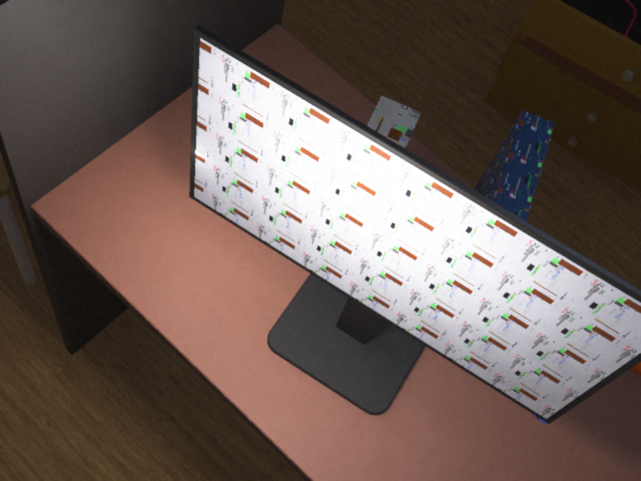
The distance between the lens and the monitor at (397, 252) is 1.08 m.
Of the two, the surface at (265, 145) and the surface at (556, 141), the farther is the surface at (556, 141).
The depth of the surface at (306, 323) is 1.38 m.
The estimated depth of the surface at (606, 48) from the camera is 2.00 m.
Between the surface at (595, 370) and the surface at (362, 359), the object deeper in the scene is the surface at (362, 359).
The vector from the monitor at (397, 252) to the surface at (606, 48) has a length of 1.17 m.
